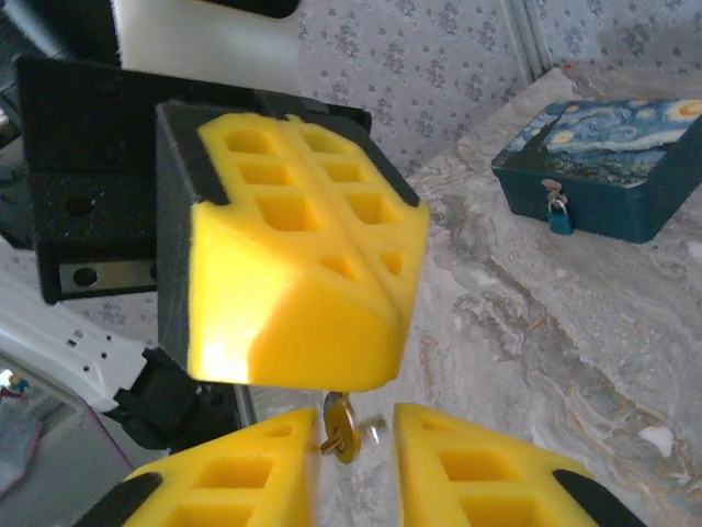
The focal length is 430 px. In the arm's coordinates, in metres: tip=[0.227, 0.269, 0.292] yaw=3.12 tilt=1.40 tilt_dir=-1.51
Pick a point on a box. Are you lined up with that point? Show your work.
Box: pixel (622, 159)
Going straight down, the gripper lands at: (357, 426)
Gap right in the image ≈ 0.190 m
Gap up in the image ≈ 0.322 m
Image right, in the arm's axes = (cos(yaw), sin(yaw)) = (cos(3.12), sin(3.12)) = (-1.000, 0.022)
Image up, in the arm's axes = (-sin(yaw), cos(yaw)) = (-0.022, -1.000)
Move = gap right * image right + gap up * image up = 0.190 * (-1.000, 0.022) + 0.322 * (-0.022, -1.000) = (-0.197, -0.318) m
Target = tip + move = (0.227, 0.269) + (-0.197, -0.318) = (0.030, -0.049) m
Length of the move = sqrt((-0.197)^2 + (-0.318)^2) = 0.374 m
Lined up (within 0.02 m)? 0.374 >= 0.02, so no
